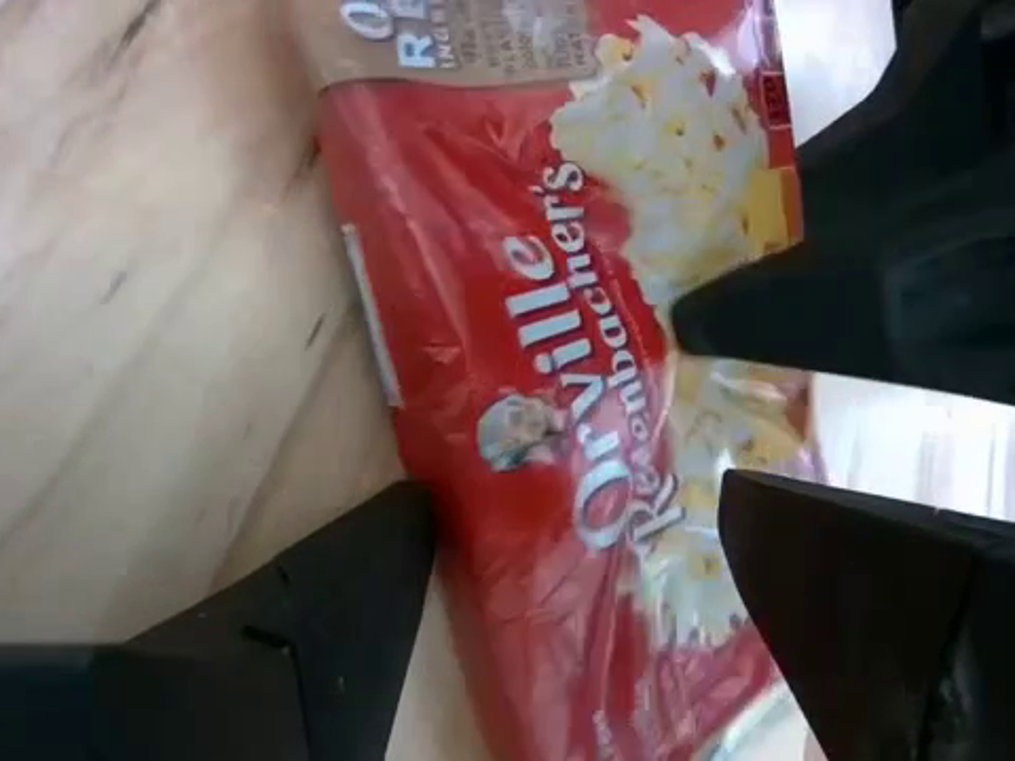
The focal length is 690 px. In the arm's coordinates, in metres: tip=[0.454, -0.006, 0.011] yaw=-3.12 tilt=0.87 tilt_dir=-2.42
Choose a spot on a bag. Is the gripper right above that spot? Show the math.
Bag: pixel (552, 508)
Spot straight below the gripper: (568, 506)
Offset right in the image ≈ -0.012 m
Offset up in the image ≈ -0.001 m
Image right, in the arm's axes = (cos(yaw), sin(yaw)) = (cos(-3.12), sin(-3.12)) = (-1.000, -0.022)
Image up, in the arm's axes = (-sin(yaw), cos(yaw)) = (0.022, -1.000)
Move = offset right * image right + offset up * image up = -0.012 * (-1.000, -0.022) + (-0.001) * (0.022, -1.000) = (0.012, 0.001) m
Goal = tip + move = (0.454, -0.006) + (0.012, 0.001) = (0.466, -0.005) m
Distance to move = sqrt(0.012^2 + 0.001^2) = 0.012 m
Lined up (within 0.02 m)? 0.012 < 0.02, so yes
